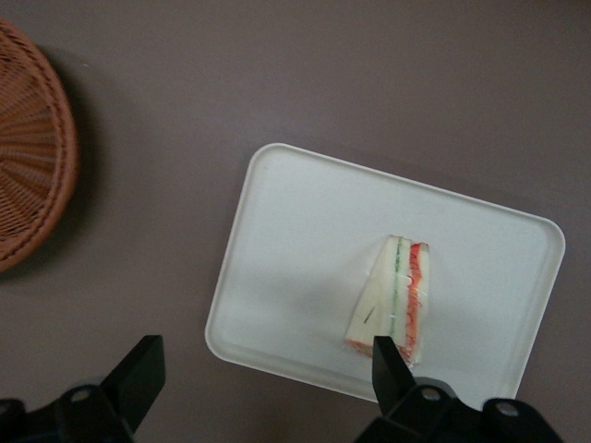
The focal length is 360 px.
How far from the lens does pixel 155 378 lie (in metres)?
0.140

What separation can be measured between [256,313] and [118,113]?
0.942 feet

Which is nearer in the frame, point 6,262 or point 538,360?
point 6,262

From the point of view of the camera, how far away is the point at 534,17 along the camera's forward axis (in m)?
0.404

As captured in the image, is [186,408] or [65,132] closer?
[65,132]

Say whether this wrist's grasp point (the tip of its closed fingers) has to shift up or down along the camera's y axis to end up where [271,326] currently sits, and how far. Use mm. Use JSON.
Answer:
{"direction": "down", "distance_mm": 67}

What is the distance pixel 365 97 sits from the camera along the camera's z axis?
414 millimetres

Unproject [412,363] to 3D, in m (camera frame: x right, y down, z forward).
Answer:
(0.128, 0.153, 0.399)

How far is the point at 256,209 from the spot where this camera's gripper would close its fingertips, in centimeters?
27.0

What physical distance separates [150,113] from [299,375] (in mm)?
358

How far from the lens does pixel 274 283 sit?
426 millimetres

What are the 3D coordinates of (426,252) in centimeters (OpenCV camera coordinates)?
(14.9, 3.0, 41.6)

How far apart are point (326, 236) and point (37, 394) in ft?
1.342

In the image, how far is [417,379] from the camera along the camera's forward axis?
436 millimetres

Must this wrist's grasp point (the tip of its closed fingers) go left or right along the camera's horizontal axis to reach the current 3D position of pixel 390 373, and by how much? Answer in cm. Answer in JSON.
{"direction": "right", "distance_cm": 4.3}

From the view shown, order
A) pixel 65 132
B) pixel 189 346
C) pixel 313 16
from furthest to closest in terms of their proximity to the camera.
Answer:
pixel 189 346 → pixel 313 16 → pixel 65 132

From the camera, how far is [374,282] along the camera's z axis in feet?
1.343

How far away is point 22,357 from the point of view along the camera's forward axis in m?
0.441

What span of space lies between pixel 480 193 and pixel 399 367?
0.358 m

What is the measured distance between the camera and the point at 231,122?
41.8 cm

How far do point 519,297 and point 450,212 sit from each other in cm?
13.2

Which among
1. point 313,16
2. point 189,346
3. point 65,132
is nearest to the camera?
point 65,132

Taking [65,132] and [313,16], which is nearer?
[65,132]

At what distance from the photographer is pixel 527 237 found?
16.50 inches

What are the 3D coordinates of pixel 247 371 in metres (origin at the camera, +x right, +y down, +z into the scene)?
(-0.061, 0.178, 0.437)

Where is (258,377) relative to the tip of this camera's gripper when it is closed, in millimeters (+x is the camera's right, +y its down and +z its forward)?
(-37, 133, 274)

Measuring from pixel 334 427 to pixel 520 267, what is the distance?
297 mm
